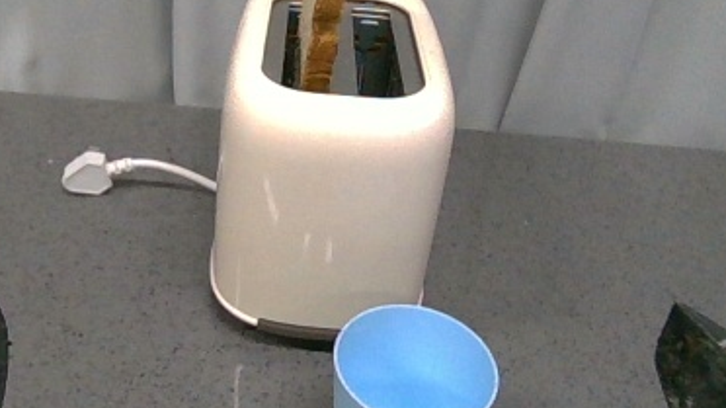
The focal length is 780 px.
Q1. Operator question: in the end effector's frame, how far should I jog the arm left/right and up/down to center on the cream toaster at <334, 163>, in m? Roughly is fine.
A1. 0.03 m to the right and 0.13 m down

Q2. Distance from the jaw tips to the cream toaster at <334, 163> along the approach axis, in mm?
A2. 280 mm

